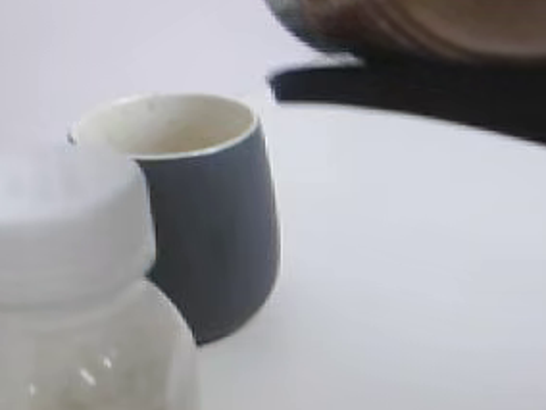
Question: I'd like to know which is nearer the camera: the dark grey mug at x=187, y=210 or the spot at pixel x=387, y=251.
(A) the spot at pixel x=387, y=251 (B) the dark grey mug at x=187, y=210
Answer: (B) the dark grey mug at x=187, y=210

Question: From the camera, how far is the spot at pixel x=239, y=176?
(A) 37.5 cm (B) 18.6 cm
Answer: (A) 37.5 cm

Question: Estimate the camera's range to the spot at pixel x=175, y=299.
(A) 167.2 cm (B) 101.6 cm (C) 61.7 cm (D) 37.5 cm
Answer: (D) 37.5 cm

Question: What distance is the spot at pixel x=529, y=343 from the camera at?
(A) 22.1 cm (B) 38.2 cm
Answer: (B) 38.2 cm

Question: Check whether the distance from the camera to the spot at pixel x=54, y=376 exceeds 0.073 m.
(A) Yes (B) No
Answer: (A) Yes

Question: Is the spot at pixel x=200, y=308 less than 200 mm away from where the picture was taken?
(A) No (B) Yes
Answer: (A) No

